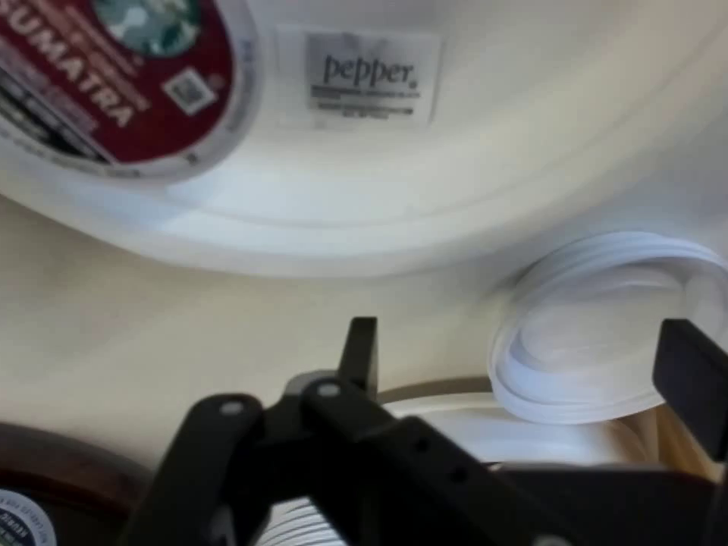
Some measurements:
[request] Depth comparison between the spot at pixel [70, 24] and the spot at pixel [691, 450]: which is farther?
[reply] spot at pixel [691, 450]
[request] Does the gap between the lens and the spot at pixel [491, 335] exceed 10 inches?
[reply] no
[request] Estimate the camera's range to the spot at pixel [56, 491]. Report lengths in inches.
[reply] 8.9
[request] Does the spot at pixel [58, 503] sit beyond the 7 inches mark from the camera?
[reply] yes
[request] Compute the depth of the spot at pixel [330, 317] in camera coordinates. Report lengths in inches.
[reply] 7.9
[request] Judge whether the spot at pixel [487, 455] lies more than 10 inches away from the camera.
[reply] no
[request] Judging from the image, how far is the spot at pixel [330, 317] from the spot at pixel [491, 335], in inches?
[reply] 2.5
